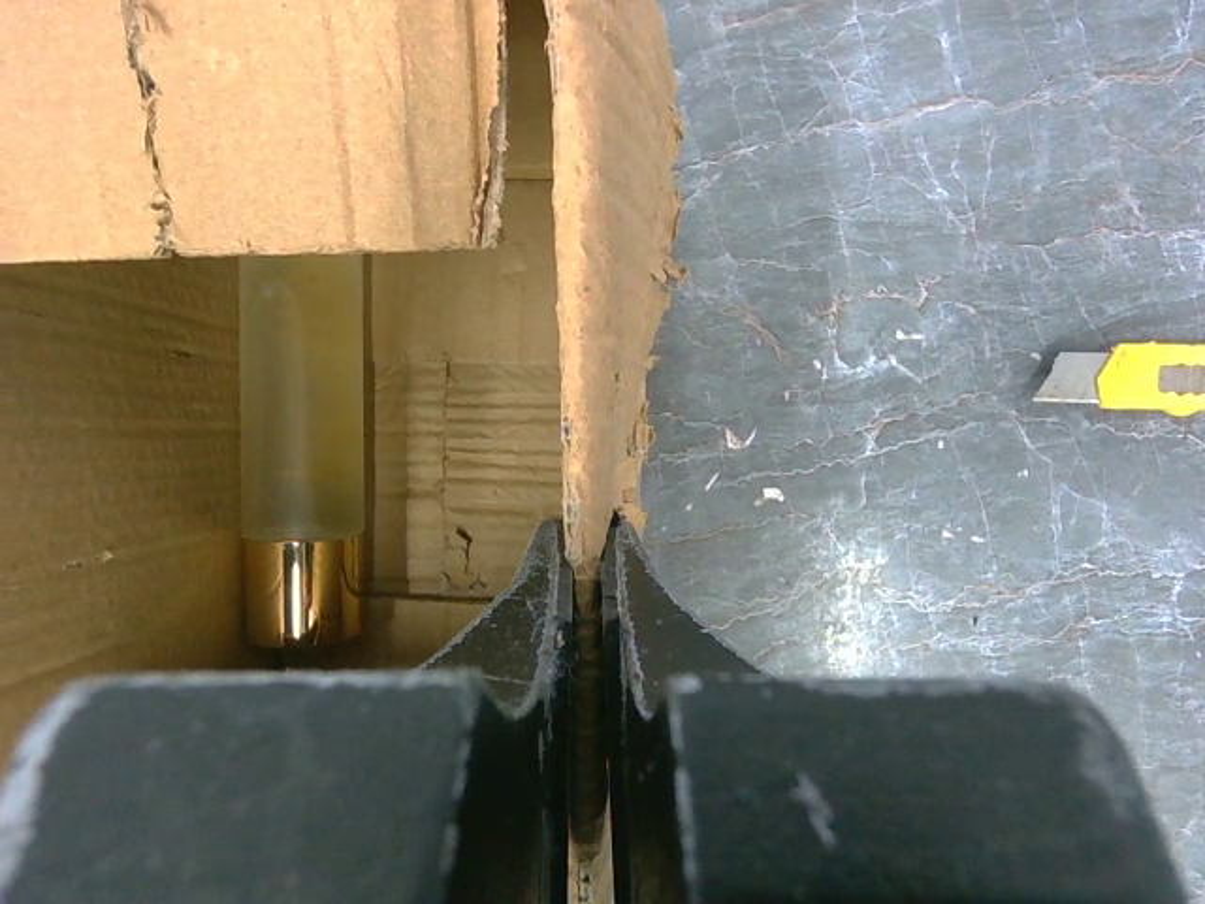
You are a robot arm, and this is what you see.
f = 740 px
If a printer prints this photo starting from its top edge, which of the pale cylinder at (298, 302) or the gold cap at (298, 582) gets printed first?
[a] the pale cylinder
[b] the gold cap
-> a
If only the left half of the picture were blacked out, would the gold cap at (298, 582) be mostly blacked out too?
[a] no
[b] yes
-> b
Scanning the photo from top to bottom, do you reach the gold cap at (298, 582) after the pale cylinder at (298, 302)?
[a] yes
[b] no
-> a
